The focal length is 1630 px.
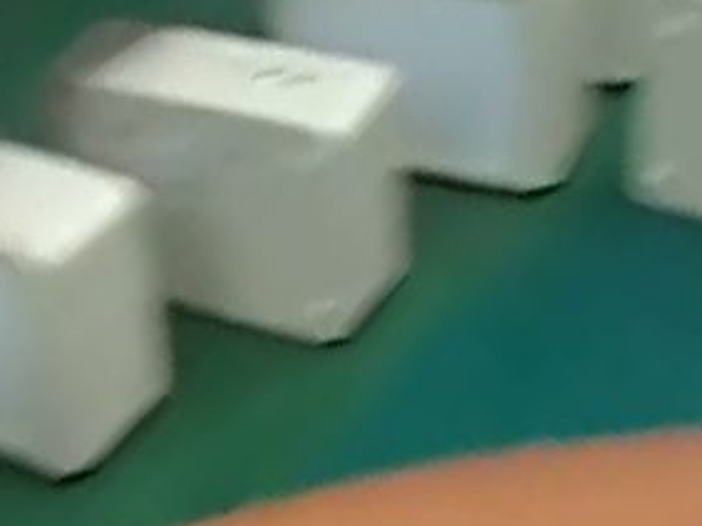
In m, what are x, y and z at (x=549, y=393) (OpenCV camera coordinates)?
(0.083, 0.055, 0.694)

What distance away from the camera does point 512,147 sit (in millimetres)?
734

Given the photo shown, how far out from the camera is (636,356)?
696 mm

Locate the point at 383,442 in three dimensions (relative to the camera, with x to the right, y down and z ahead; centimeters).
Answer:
(1.3, 7.6, 68.7)

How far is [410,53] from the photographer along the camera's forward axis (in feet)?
2.34

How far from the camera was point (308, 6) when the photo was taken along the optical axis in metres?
0.72

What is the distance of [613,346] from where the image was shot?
697mm

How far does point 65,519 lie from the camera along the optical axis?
644 millimetres

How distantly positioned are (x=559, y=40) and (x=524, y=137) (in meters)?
0.07

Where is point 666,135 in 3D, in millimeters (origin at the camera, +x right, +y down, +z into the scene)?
(128, -52, 679)

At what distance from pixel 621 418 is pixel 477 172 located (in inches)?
4.99

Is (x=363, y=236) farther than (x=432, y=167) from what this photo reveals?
No

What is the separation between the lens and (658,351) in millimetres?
696

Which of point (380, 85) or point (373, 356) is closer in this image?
point (380, 85)

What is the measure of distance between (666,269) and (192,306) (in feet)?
0.66

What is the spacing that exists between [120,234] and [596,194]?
9.18 inches

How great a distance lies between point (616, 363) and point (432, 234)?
9.5 cm

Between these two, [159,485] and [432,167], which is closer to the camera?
[159,485]

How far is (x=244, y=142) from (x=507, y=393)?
163 millimetres

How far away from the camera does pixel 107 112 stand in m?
0.64

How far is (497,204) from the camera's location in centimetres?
71.9
